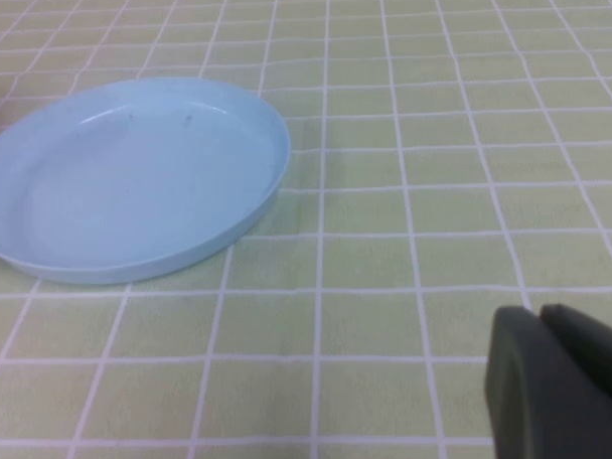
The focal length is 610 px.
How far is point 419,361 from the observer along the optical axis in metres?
0.283

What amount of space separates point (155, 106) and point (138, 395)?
266 mm

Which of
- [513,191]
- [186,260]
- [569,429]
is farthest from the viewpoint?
[513,191]

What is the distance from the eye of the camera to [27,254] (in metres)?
0.351

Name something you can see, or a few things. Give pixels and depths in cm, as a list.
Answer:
- light blue plate (133,173): 41.4 cm

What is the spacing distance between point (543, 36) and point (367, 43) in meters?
0.154

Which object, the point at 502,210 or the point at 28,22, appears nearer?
the point at 502,210

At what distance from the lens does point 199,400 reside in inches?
10.75

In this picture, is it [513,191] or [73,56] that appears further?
[73,56]

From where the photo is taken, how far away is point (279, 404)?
0.269 m

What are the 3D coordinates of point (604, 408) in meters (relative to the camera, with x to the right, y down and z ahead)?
(0.040, 0.024, 0.082)

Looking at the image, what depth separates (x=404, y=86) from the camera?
493 millimetres

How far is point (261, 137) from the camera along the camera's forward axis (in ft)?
1.429

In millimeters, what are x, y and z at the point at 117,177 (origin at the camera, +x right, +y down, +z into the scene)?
(-126, -35, 410)

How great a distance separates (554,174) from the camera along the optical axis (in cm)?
39.0

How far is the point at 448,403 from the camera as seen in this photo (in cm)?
26.5

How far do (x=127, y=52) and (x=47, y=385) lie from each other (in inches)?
14.76

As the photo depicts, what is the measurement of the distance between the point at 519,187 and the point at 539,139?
60 mm
